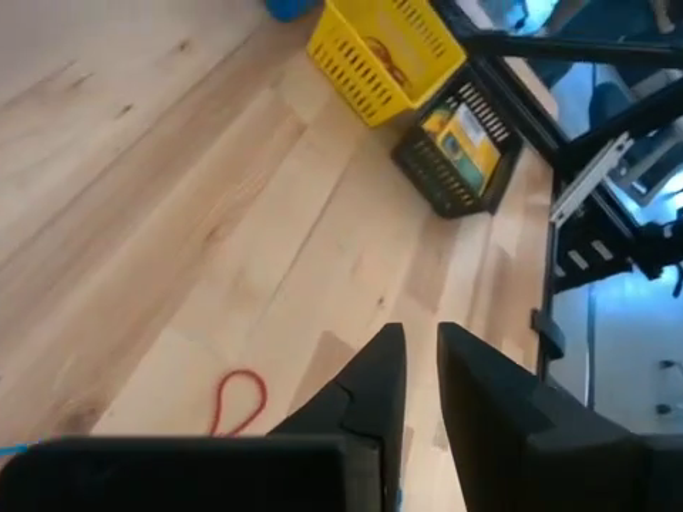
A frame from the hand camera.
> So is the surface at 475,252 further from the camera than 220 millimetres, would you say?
yes
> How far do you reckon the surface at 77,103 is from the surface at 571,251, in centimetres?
72.1 centimetres
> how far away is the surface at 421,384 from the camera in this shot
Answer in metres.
0.359 metres
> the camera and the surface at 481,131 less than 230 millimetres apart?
no
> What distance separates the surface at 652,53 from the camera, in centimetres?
50.6 centimetres
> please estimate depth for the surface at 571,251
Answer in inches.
29.5 inches
